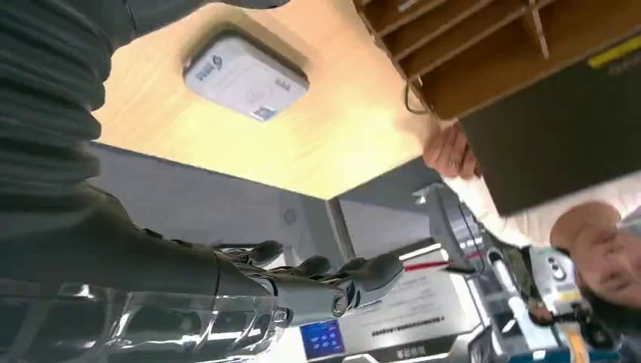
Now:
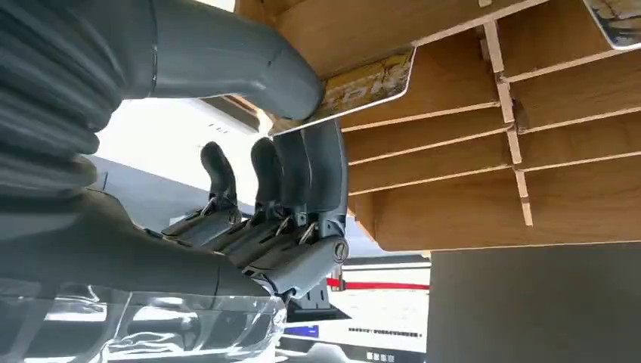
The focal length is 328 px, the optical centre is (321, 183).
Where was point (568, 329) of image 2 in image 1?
[591, 142]
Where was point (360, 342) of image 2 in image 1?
[387, 344]
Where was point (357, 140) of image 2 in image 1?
[421, 26]
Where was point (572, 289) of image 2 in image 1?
[584, 118]
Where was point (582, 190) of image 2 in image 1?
[574, 24]
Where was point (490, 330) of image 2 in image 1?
[537, 167]
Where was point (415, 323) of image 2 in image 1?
[434, 306]
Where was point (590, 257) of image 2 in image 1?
[589, 95]
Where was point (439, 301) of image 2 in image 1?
[490, 166]
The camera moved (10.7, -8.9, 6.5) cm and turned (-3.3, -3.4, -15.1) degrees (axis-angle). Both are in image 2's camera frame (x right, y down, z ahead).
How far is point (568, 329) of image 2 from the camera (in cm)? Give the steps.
Match in image 1: (591, 142)
Lens distortion: small
With the camera's turn undone = (591, 142) rotated by (3.3, 3.4, 15.1) degrees = (630, 199)
Disparity in y = 199 - 329 = -130 px
Pixels from centre = 199 - 183 = 16 px
Depth = (focal length · move down - pixels from centre · move ahead) / disparity = (328 · (-8.9) - 16 · 6.5) / (-130) = (-2919.2 - 104) / (-130) = -3023.2 / (-130) = 23.3 cm
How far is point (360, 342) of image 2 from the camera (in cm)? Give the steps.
Match in image 1: (387, 344)
Lens distortion: small
With the camera's turn undone = (387, 344) rotated by (3.3, 3.4, 15.1) degrees = (364, 337)
Disparity in y = 337 - 342 = -5 px, too small to triangulate
Depth ≈ 691.0 cm
